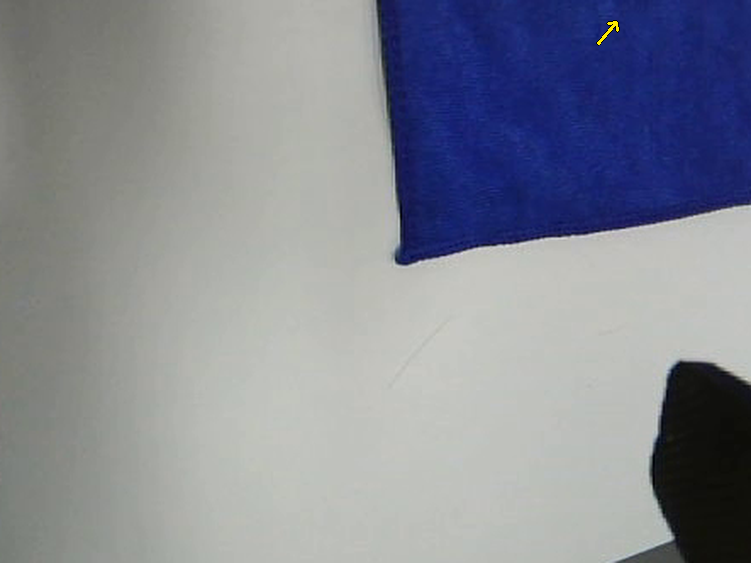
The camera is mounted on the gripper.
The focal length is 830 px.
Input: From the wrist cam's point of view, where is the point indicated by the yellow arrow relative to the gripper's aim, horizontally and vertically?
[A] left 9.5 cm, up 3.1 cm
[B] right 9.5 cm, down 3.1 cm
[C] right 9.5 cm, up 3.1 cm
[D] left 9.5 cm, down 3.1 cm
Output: C
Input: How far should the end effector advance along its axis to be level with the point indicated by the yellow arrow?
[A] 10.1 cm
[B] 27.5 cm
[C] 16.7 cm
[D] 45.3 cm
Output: C
